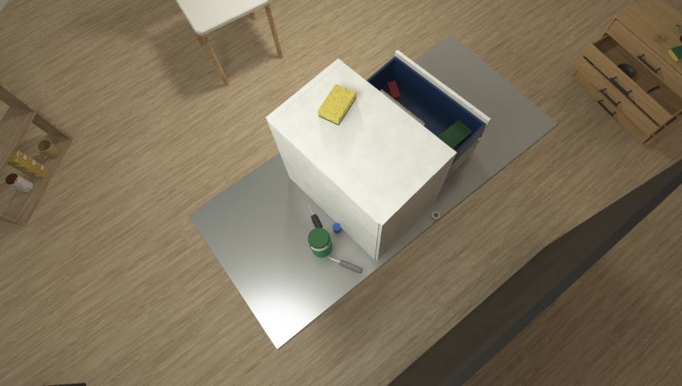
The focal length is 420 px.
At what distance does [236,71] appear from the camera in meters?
2.614

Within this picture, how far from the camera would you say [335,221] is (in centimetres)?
140.1

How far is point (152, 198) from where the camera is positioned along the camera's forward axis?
2312mm

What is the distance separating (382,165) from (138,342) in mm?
1658

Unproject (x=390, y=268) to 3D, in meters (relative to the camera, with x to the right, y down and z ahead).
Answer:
(0.250, 0.384, 2.097)

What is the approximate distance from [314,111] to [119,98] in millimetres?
1982

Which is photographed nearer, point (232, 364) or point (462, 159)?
point (462, 159)

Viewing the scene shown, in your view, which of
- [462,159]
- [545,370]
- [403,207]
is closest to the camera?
[403,207]

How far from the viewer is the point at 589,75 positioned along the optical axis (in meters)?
2.206

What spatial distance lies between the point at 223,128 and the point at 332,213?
137.7cm

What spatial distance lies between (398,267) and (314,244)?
0.942m

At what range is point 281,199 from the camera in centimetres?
145.1

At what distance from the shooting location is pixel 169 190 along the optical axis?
7.631 feet

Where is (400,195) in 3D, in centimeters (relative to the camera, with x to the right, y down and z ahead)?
(14.8, 0.7, 102.9)

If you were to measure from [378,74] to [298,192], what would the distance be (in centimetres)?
48.3

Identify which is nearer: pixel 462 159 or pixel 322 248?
pixel 322 248

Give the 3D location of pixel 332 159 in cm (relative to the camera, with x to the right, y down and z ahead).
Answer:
(-2.2, -8.6, 107.6)

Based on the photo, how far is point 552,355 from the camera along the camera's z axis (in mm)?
1911

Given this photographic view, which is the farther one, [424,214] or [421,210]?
[424,214]

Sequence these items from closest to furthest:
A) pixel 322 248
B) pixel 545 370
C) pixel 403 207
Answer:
pixel 403 207, pixel 322 248, pixel 545 370

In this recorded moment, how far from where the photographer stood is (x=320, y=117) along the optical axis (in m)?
1.126

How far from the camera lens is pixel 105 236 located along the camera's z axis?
2239 millimetres

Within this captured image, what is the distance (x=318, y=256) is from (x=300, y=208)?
187 mm
